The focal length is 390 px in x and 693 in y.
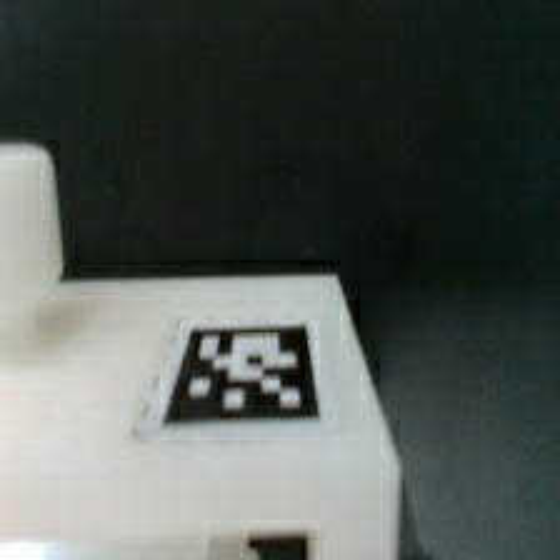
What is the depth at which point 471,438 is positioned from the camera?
0.092 meters

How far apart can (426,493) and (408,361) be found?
20mm

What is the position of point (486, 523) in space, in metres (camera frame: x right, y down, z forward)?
(0.049, 0.034, 0.095)

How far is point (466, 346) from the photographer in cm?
8.9

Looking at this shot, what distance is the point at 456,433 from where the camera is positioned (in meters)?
0.092

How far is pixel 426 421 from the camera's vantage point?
0.300ft

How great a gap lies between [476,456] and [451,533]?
0.041 feet

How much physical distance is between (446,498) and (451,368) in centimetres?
1.9

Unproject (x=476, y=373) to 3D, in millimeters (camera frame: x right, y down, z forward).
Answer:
(43, 12, 89)

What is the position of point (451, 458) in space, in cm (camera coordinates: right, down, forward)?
(3.9, 2.4, 9.3)

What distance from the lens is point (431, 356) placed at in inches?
3.51

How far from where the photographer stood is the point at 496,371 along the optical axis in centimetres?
8.9

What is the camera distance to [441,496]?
0.309ft

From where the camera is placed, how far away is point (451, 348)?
0.291 ft

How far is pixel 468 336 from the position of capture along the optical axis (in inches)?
3.48
